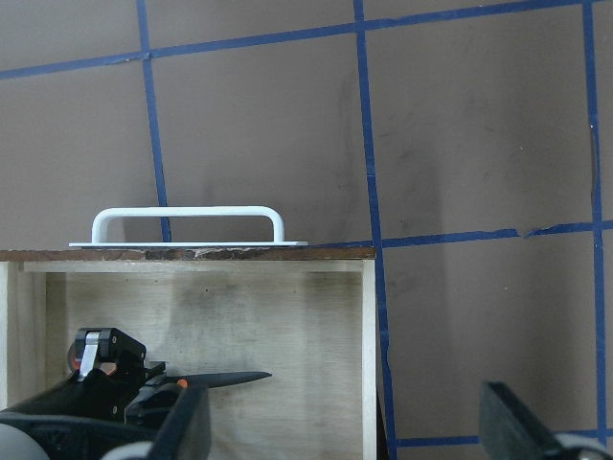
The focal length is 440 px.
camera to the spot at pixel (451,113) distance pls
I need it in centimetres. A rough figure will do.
48
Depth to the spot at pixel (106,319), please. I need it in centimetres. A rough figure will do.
41
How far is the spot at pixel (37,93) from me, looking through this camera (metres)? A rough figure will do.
0.52
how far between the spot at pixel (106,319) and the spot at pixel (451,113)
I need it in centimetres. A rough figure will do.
41
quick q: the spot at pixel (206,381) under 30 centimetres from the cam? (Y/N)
N
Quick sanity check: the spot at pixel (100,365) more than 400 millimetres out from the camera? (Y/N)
N
